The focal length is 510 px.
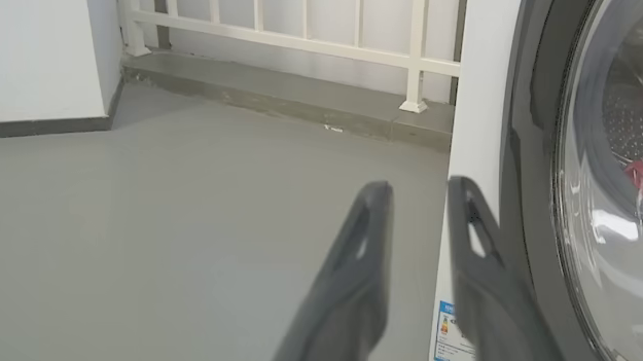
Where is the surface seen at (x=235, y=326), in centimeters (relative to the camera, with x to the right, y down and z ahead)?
(-12.2, 21.1, 82.9)

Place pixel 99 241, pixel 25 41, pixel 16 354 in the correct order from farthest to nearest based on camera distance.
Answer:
pixel 25 41, pixel 99 241, pixel 16 354

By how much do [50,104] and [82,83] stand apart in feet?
0.313

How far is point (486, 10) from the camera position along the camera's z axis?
0.463 m

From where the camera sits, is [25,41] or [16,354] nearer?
[16,354]

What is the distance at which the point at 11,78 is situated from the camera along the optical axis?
1.399 m

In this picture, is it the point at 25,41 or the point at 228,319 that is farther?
the point at 25,41

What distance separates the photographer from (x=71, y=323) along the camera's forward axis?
2.781 feet

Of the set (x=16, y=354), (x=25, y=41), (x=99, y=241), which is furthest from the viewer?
(x=25, y=41)

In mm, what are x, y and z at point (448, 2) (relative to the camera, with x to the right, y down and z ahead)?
(293, -423, 1144)

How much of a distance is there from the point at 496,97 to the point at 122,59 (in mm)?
1440

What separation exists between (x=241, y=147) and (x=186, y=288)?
526mm

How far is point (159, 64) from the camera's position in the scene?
64.84 inches

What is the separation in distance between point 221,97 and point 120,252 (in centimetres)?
66.3

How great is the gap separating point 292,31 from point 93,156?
0.572 meters

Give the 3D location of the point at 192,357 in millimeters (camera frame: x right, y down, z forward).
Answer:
(-169, 237, 783)

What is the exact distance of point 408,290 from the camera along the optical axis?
86.8 centimetres

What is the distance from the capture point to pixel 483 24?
0.471m

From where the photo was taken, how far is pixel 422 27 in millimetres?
1170

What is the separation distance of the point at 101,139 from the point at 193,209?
17.88 inches

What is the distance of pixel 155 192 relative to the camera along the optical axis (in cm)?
117.7

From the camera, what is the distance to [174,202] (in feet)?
3.754
